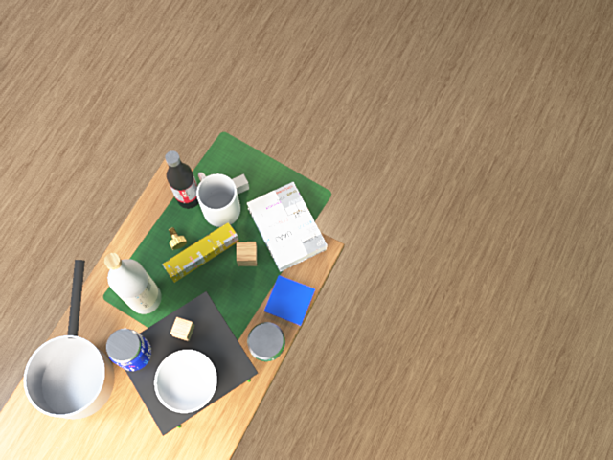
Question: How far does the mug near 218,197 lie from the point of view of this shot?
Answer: Along the camera's viewing axis, the mug near 218,197 is 1.75 m out.

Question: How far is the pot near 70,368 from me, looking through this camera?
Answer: In this image, the depth of the pot near 70,368 is roughly 1.61 m.

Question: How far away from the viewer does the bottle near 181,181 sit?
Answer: In this image, the depth of the bottle near 181,181 is roughly 1.60 m.

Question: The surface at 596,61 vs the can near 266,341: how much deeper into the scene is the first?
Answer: Along the optical axis, the surface at 596,61 is offset behind the can near 266,341 by 1.37 m.

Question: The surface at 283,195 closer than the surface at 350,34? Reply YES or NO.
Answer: YES

